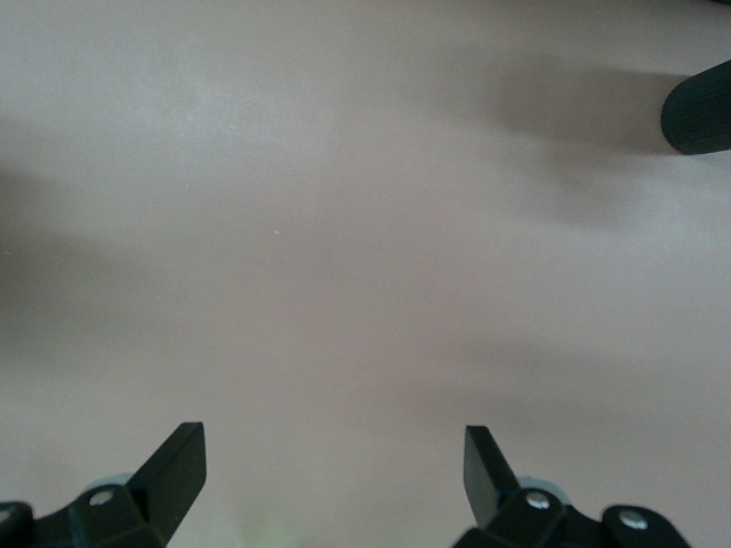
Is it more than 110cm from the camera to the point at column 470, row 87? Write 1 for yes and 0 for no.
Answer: 0
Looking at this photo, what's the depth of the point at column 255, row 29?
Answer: approximately 54.6cm
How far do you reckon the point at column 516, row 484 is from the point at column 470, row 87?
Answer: approximately 53.1cm
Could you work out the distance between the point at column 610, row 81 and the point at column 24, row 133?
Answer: approximately 75.3cm
